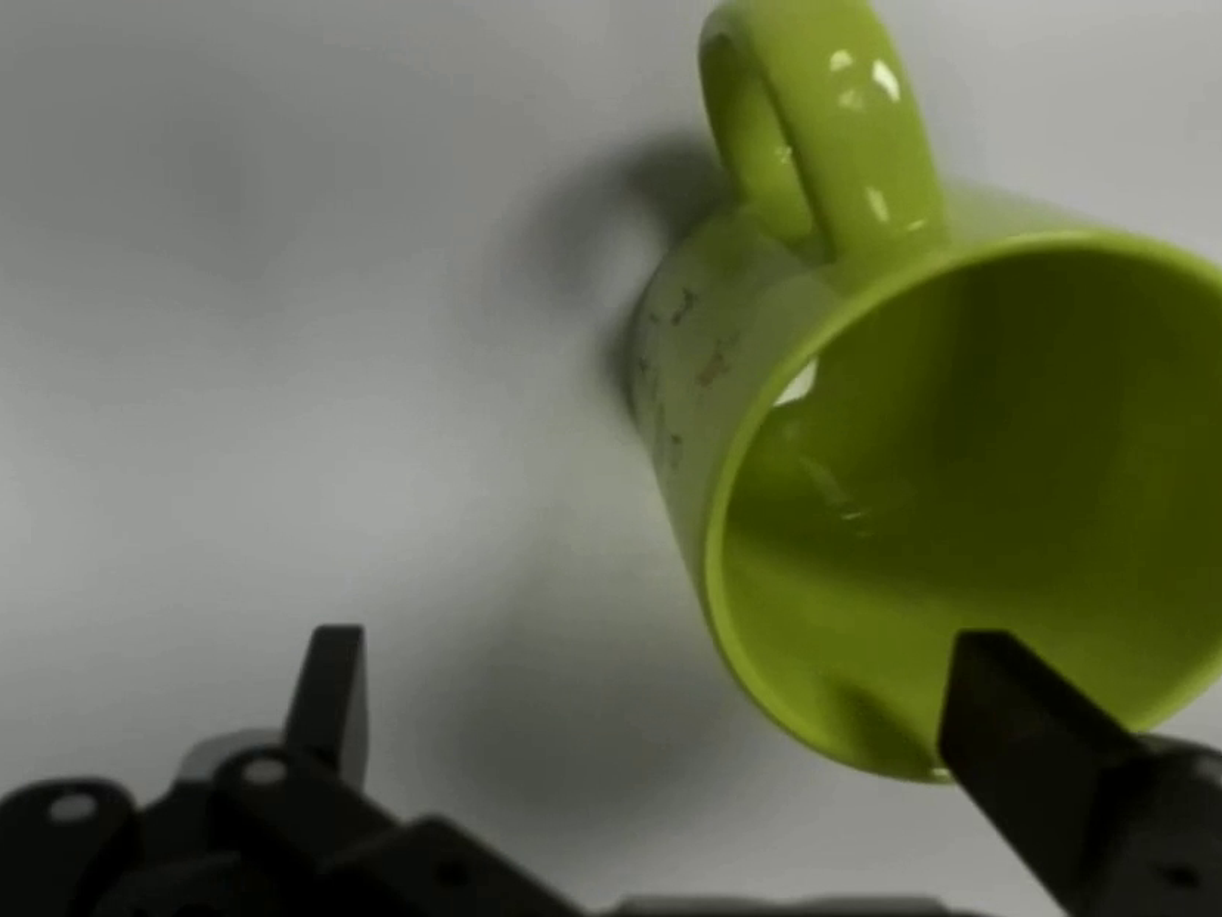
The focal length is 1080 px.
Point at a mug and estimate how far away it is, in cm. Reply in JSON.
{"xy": [974, 400], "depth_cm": 21.4}
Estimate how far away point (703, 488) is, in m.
0.149
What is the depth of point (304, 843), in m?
0.102
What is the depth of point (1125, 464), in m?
0.176
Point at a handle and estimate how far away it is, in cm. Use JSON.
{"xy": [824, 145], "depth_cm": 14.3}
